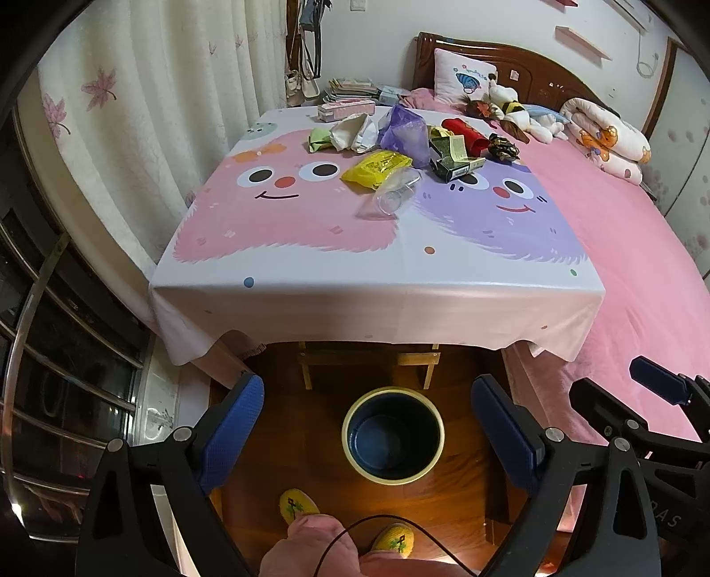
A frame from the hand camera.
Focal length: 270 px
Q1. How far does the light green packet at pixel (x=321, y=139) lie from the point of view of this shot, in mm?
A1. Maybe 449 mm.

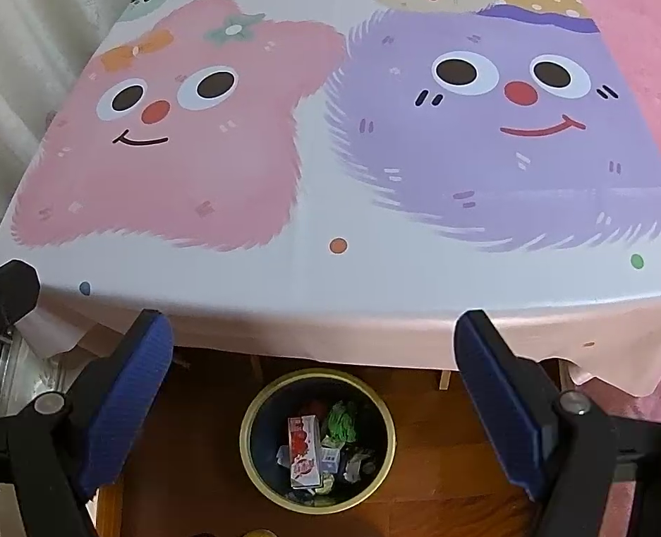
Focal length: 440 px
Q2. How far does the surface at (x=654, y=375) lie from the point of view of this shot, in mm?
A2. Maybe 328 mm.

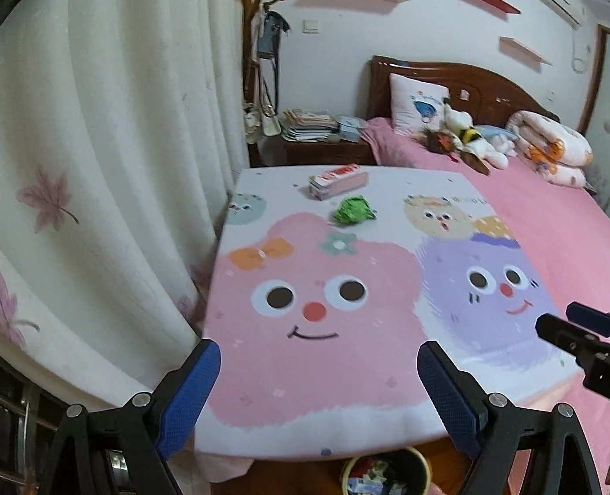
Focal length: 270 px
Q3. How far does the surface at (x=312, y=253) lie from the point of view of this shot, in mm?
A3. Maybe 501 mm.

